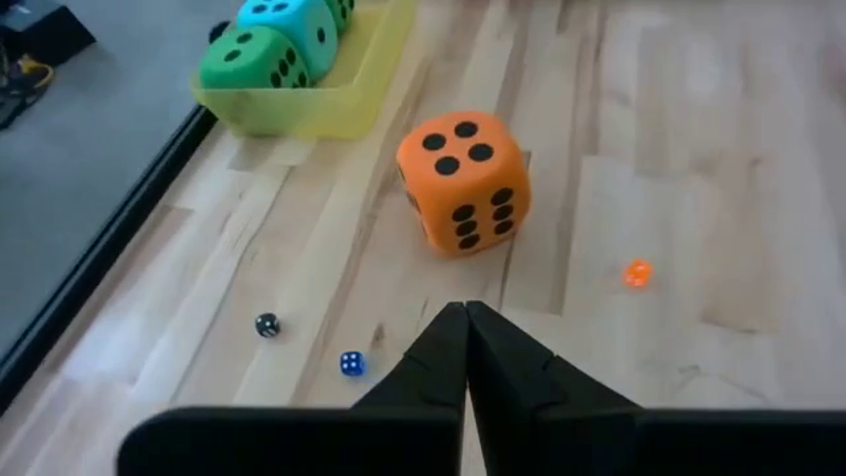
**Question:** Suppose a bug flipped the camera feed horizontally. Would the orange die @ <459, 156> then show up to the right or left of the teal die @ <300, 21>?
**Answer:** Left

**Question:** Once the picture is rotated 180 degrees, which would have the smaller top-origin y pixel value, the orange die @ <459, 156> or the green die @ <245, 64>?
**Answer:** The orange die

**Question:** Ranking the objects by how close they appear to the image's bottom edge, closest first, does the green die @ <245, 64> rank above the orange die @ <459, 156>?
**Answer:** No

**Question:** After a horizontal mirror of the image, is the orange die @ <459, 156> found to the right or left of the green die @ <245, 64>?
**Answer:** Left

